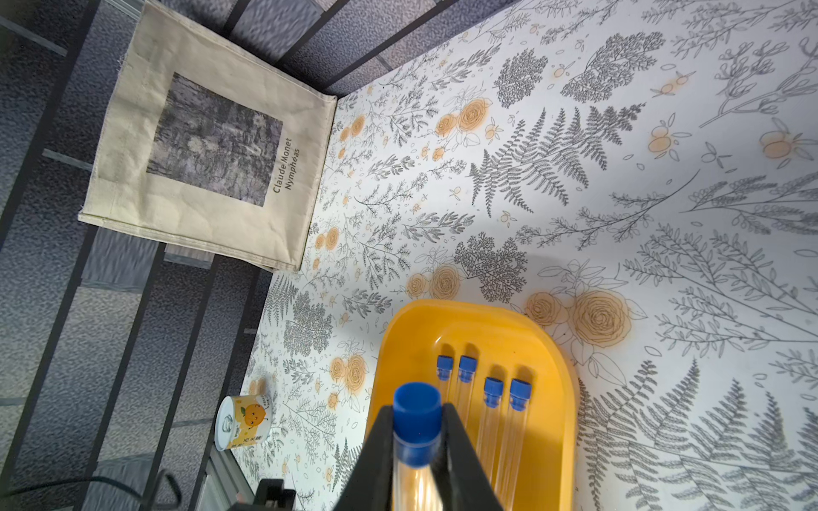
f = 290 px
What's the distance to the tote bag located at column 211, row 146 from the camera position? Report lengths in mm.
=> Somewhere near 487 millimeters.
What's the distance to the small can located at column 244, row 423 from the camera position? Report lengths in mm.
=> Somewhere near 460 millimeters.
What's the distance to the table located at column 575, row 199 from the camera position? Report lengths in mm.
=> Somewhere near 247 millimeters.
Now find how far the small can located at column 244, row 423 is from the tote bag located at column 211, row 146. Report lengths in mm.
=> The distance is about 432 millimeters.
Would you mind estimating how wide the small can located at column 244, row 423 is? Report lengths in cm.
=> Looks like 9.0 centimeters.
